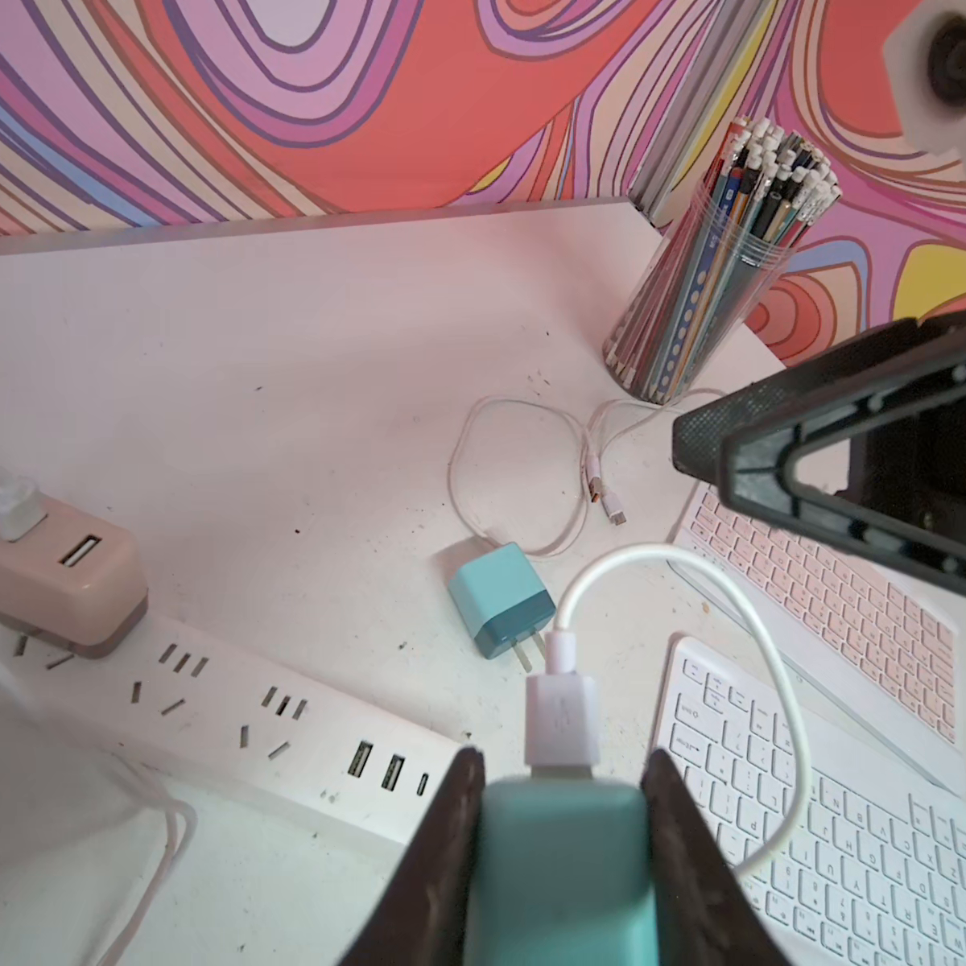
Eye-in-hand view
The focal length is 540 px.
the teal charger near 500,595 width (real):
0.044 m
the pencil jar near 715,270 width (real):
0.076 m
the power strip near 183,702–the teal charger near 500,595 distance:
0.137 m
